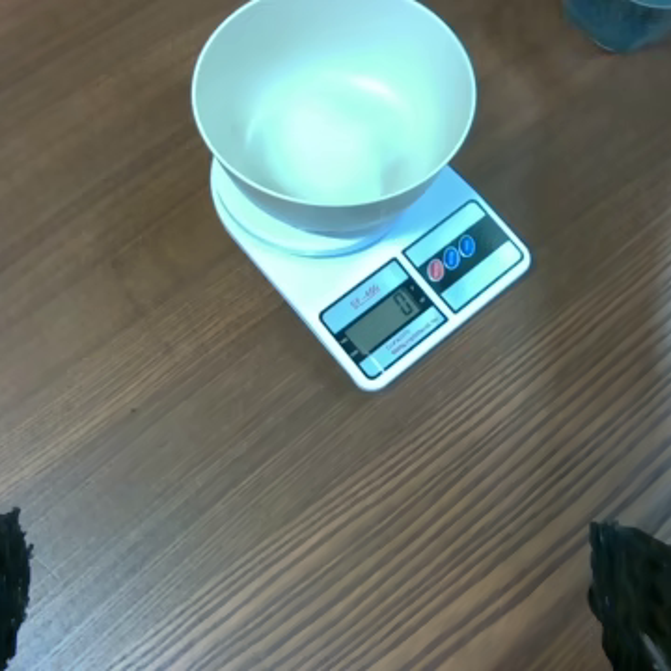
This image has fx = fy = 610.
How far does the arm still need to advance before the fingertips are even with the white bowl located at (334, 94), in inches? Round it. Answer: 15 inches.
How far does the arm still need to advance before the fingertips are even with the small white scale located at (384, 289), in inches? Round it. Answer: 12 inches.
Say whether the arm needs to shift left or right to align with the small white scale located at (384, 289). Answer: Right.
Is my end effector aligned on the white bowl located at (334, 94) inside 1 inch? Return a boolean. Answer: False
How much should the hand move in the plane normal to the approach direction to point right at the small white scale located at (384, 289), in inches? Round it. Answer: 2 inches to the right, 3 inches down.
